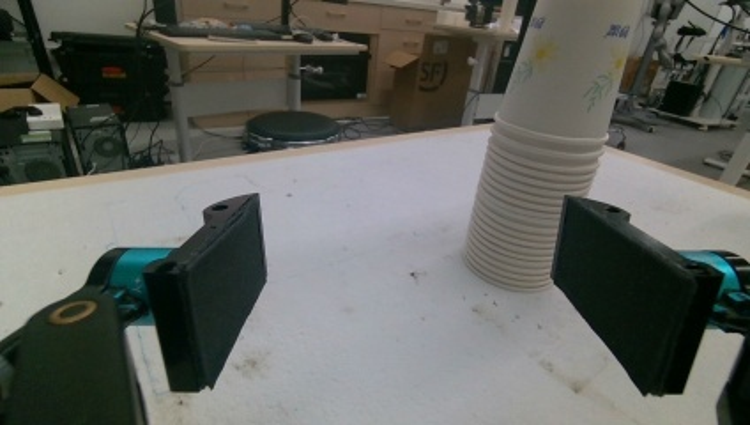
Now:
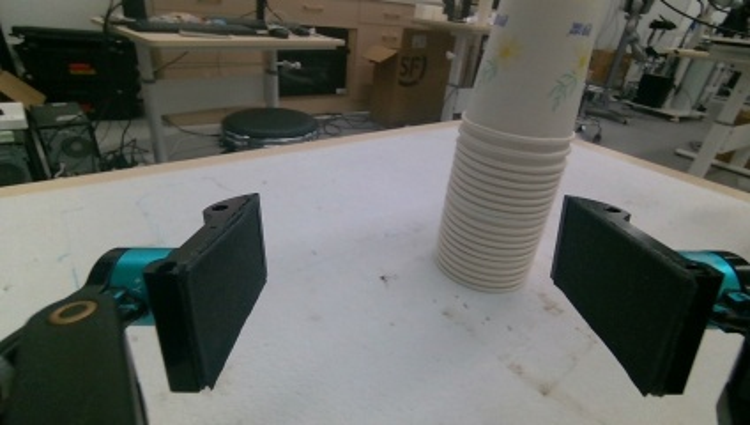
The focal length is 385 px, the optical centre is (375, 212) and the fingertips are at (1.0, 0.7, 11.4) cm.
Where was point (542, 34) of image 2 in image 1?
[579, 36]
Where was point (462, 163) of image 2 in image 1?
[494, 163]
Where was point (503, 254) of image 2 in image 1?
[534, 253]
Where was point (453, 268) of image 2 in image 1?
[482, 266]
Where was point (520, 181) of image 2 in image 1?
[554, 181]
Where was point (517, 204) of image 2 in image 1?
[551, 204]
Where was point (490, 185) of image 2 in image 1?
[524, 184]
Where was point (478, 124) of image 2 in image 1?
[512, 124]
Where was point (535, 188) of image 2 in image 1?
[568, 188]
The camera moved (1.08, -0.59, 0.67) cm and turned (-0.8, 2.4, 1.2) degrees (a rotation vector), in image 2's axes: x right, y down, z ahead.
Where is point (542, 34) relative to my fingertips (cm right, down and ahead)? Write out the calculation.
Same point in image 1: (579, 36)
Lens distortion: small
Corrected for the turn = (579, 36) rotated by (0.8, -2.4, -1.2) degrees = (556, 29)
Disparity in x = 556 − 542 = 14 px
Pixels from centre = 556 − 375 = 181 px
Depth = (focal length × move right − pixels from centre × move ahead) ÷ disparity = (385 × 1.08 − 181 × 0.67) ÷ 14 = (415.8 − 121.27) ÷ 14 = 294.53 ÷ 14 = 21.0 cm
Right of the camera ≈ 9.3 cm
Down from the camera ≈ -9.8 cm
From the fingertips = (right, down, depth) − fingertips = (9.3, -9.8, 21.0) − (1.0, 0.7, 11.4) = (8.3, -10.5, 9.6) cm
Would the fingertips close on that exact spot? no
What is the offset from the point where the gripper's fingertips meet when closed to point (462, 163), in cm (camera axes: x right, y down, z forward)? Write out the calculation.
Same point in image 1: (494, 163)
Lens distortion: small
Corrected for the turn = (494, 163) rotated by (0.8, -2.4, -1.2) degrees = (476, 156)
Disparity in x = 476 − 462 = 14 px
Pixels from centre = 476 − 375 = 101 px
Depth = (focal length × move right − pixels from centre × move ahead) ÷ disparity = (385 × 1.08 − 101 × 0.67) ÷ 14 = (415.8 − 67.67) ÷ 14 = 348.13 ÷ 14 = 24.9 cm
Right of the camera = (x − centre x) × depth ÷ focal length = (462 − 375) × 24.9 ÷ 385 = 5.6 cm
Down from the camera = (y − centre y) × depth ÷ focal length = (163 − 212) × 24.9 ÷ 385 = -3.2 cm
From the fingertips = (right, down, depth) − fingertips = (5.6, -3.2, 24.9) − (1.0, 0.7, 11.4) = (4.6, -3.9, 13.5) cm
Would the fingertips close on that exact spot? no
